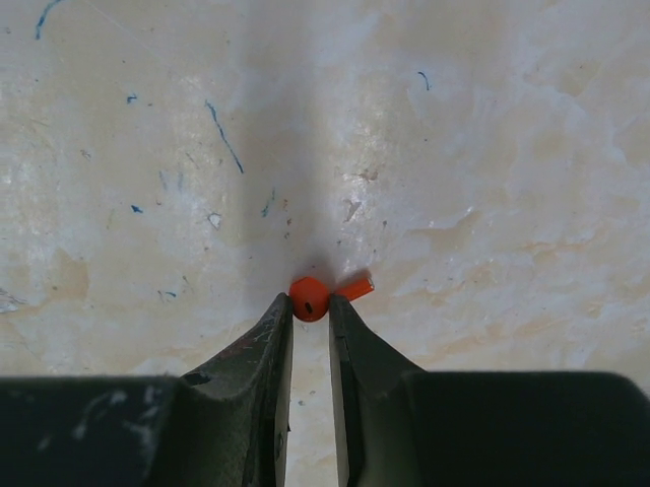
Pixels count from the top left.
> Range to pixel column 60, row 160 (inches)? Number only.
4.9
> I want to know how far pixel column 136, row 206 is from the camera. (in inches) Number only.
5.2
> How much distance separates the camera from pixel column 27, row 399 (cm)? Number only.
3.2
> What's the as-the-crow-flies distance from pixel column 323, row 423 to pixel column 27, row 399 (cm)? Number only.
17.2
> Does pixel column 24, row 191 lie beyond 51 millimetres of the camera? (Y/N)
Y
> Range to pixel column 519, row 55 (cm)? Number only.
12.6
